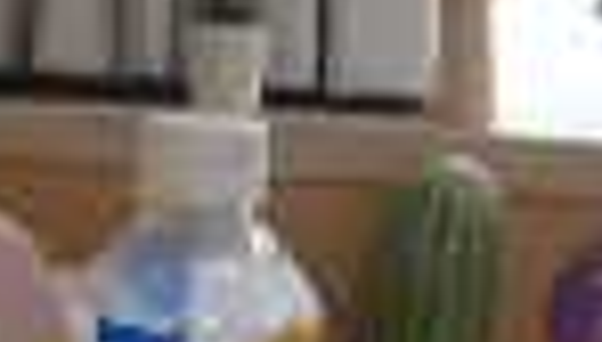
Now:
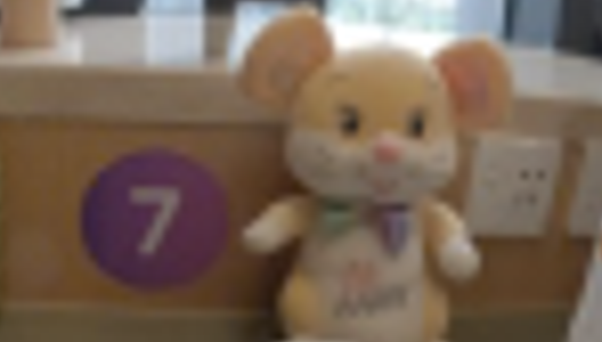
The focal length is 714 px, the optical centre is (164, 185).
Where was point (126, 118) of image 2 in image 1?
out of view
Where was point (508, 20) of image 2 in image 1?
out of view
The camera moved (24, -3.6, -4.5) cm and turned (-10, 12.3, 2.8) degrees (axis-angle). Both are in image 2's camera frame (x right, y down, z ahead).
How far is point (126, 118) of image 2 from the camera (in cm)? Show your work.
In image 1: out of view, so can't triangulate
Estimated depth ≈ 53.7 cm
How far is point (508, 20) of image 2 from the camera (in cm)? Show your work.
In image 1: out of view, so can't triangulate
Estimated depth ≈ 117.8 cm
